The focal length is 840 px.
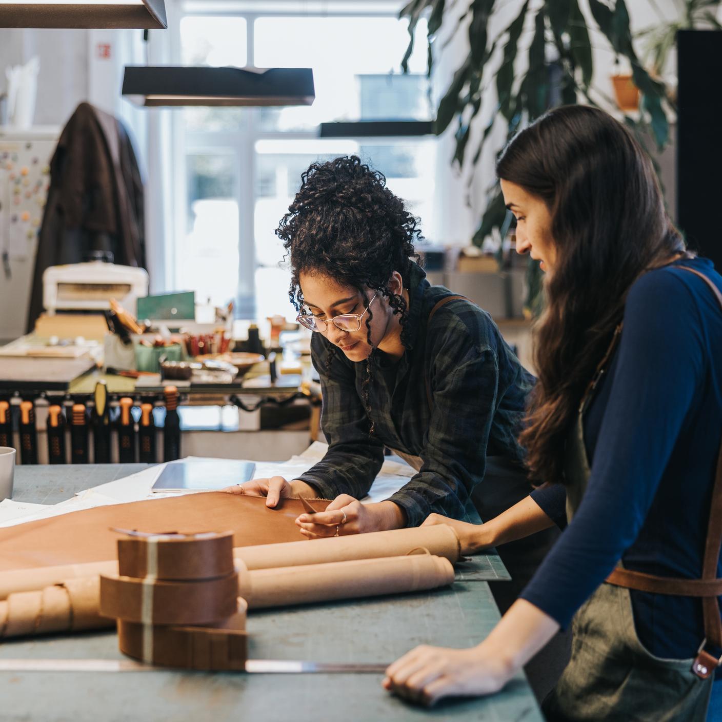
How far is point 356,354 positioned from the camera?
165 cm

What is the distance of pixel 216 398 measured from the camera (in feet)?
9.29

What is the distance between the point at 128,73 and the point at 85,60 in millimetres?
3955

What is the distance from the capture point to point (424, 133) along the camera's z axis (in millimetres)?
4906

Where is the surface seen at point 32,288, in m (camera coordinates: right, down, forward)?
(-2.26, -0.49, 5.75)

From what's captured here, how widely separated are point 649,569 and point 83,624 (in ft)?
2.50

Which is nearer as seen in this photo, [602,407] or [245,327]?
[602,407]

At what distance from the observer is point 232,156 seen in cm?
712

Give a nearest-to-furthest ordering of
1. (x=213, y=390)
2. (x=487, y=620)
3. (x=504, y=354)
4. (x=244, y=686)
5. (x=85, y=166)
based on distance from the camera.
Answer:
(x=244, y=686) < (x=487, y=620) < (x=504, y=354) < (x=213, y=390) < (x=85, y=166)

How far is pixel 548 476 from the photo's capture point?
4.12 feet

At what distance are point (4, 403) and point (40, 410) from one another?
0.11 m

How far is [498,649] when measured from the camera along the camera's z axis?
3.17 feet

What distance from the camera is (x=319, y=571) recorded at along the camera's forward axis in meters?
1.20

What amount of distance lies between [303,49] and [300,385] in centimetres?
490

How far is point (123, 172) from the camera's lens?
20.1 ft

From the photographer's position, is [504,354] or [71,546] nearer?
[71,546]

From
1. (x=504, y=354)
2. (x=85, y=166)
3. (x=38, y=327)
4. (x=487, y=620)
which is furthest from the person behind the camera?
(x=85, y=166)

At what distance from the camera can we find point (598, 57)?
636 cm

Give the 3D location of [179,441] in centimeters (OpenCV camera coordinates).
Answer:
(-56, 25, 256)

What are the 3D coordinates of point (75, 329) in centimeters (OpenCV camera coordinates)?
(-134, -15, 392)

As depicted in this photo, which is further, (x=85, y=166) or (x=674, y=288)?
(x=85, y=166)

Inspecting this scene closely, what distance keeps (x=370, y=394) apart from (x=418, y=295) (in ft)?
0.77

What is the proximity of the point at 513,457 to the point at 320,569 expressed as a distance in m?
0.71
